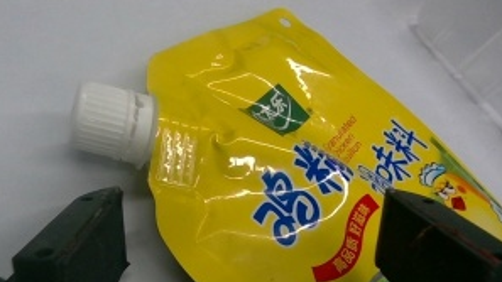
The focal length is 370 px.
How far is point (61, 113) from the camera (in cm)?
12.3
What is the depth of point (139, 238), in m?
0.111
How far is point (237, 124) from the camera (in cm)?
12.5
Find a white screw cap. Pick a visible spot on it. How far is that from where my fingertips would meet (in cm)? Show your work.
Where the fingertips would meet: pixel (247, 215), depth: about 11.4 cm
White screw cap: pixel (112, 120), depth: about 10.2 cm
Ahead = object depth - fingertip depth = 10.2 - 11.4 = -1.2 cm
Right of the fingertips: about -3.9 cm
Down from the fingertips: about -2.7 cm
Straight-line distance = sqrt(ahead^2 + right^2 + down^2) = sqrt((-1.2)^2 + (-3.9)^2 + (-2.7)^2) = 4.9 cm
